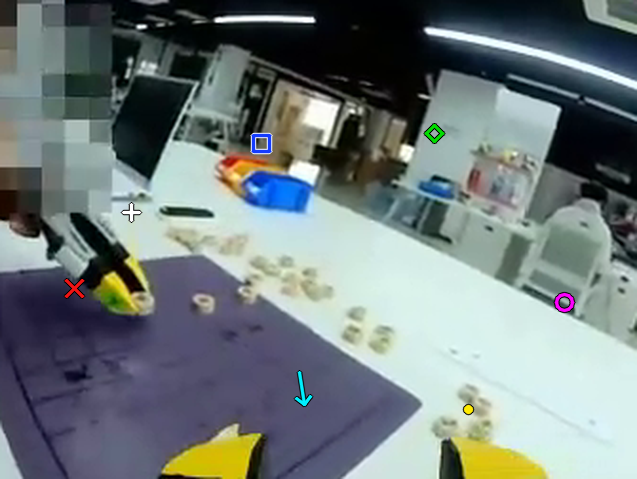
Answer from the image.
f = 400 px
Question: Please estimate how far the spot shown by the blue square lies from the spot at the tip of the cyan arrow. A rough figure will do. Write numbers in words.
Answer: Five hundred fourteen centimetres.

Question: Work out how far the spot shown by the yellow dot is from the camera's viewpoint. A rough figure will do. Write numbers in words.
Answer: Forty centimetres.

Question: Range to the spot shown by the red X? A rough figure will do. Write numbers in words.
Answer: Forty centimetres.

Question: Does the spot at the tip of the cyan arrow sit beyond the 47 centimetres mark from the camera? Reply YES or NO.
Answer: NO.

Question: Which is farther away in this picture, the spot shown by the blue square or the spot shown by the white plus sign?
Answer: The spot shown by the blue square.

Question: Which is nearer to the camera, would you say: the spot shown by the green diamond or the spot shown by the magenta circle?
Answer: The spot shown by the magenta circle.

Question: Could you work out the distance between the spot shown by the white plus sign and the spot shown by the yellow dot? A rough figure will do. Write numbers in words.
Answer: Sixty-five centimetres.

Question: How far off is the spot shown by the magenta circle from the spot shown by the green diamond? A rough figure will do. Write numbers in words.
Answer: Three hundred thirty-four centimetres.

